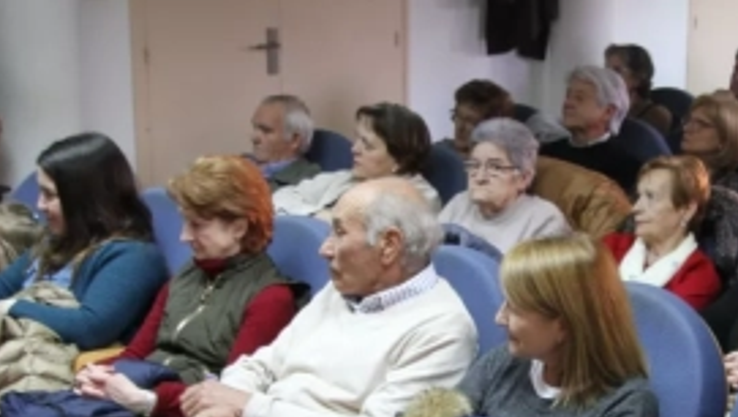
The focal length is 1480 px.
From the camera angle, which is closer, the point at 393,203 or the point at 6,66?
the point at 393,203

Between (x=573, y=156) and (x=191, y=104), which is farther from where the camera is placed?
(x=191, y=104)

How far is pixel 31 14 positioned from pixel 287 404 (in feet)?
11.9

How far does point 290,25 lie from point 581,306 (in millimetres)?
5075

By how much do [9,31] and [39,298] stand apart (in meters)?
2.76

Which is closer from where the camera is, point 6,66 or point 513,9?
point 6,66

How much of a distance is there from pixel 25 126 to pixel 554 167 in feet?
8.08

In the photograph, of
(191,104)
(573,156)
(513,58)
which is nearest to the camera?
(573,156)

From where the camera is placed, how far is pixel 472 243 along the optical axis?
4229 millimetres

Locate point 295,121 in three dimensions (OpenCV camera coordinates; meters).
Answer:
(-0.27, -0.32, 5.63)

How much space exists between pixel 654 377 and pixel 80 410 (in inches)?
48.2

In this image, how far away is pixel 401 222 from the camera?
318 cm

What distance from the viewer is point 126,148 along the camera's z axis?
7.04m

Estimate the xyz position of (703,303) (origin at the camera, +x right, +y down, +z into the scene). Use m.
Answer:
(0.86, 0.25, 3.75)

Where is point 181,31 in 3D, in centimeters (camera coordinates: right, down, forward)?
(-87, -83, 720)

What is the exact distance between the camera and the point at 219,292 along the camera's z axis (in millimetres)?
3602

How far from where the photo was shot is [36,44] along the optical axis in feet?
20.7

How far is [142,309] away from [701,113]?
219cm

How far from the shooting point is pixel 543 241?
2.83 metres

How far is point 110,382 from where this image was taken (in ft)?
10.8

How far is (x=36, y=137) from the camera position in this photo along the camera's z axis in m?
6.33

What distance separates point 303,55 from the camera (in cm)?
768

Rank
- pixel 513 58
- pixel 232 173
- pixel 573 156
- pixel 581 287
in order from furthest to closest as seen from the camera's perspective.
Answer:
1. pixel 513 58
2. pixel 573 156
3. pixel 232 173
4. pixel 581 287
